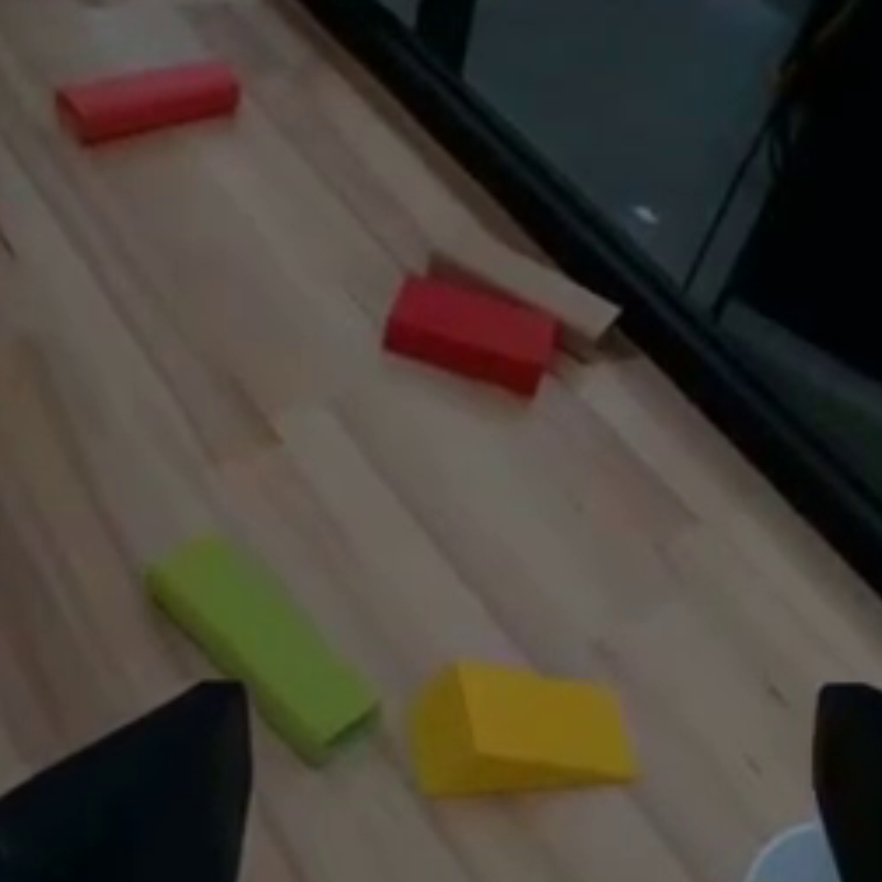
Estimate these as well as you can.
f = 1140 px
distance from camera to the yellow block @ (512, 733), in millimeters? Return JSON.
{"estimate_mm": 310}
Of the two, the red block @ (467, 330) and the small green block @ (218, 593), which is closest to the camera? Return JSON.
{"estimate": "small green block"}
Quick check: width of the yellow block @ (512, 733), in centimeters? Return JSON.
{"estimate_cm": 3.2}
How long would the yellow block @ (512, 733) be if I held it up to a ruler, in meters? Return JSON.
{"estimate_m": 0.062}
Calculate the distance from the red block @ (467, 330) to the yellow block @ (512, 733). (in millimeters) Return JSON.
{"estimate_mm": 170}
